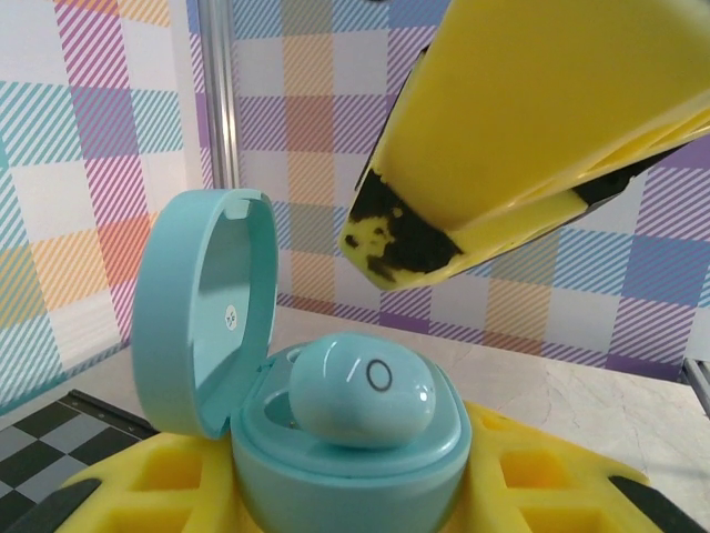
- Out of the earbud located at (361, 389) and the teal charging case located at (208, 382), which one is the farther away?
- The teal charging case
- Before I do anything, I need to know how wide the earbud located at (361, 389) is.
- About 1.0 inches
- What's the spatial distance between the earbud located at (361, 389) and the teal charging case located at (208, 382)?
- About 1.5 inches
